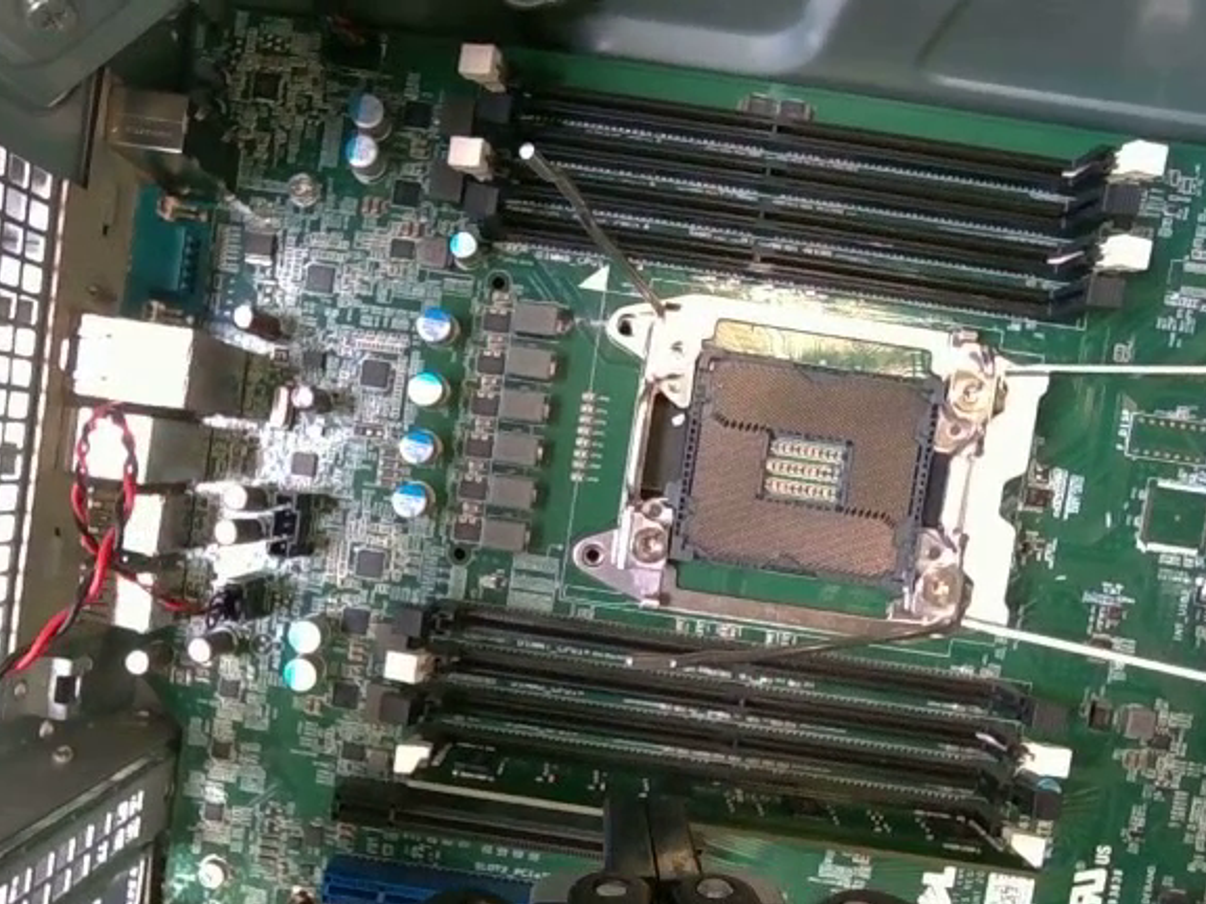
The empty processor socket is approximately 5.8 centimeters in width.
